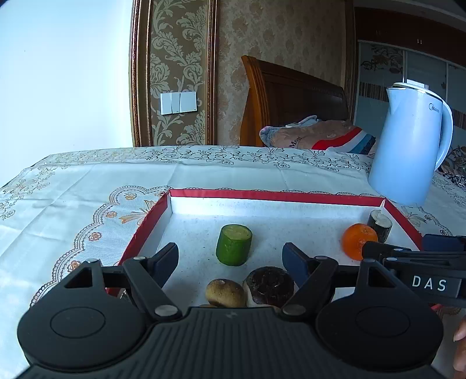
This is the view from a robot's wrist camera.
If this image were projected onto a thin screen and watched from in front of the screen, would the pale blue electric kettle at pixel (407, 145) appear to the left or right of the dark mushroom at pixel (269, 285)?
Right.
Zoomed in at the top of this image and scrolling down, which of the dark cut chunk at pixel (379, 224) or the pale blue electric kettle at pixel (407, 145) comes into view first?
The pale blue electric kettle.
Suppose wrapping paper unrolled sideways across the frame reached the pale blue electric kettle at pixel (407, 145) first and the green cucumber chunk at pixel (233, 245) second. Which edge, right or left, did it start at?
Right.
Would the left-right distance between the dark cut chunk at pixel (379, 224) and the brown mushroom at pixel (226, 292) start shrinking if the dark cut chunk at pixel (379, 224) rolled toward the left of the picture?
Yes.
